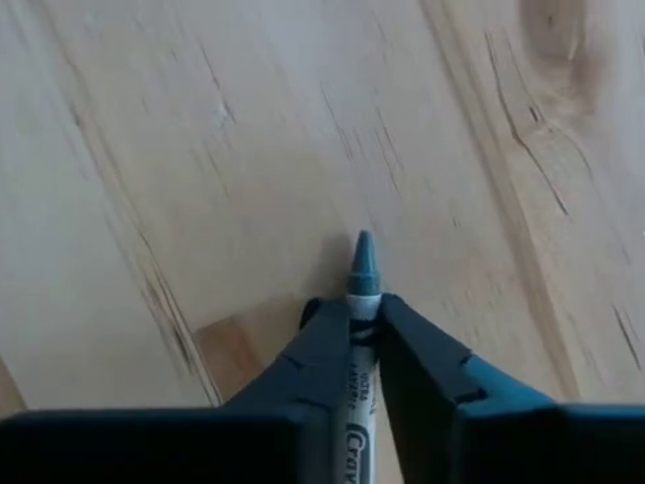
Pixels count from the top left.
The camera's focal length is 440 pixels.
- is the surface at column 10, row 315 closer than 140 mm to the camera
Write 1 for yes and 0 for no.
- 1
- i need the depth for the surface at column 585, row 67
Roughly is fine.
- Its depth is about 103 mm.
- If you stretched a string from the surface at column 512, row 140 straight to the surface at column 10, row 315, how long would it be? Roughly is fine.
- It's about 125 mm.
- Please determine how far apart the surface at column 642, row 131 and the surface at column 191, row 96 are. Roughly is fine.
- They're about 109 mm apart.
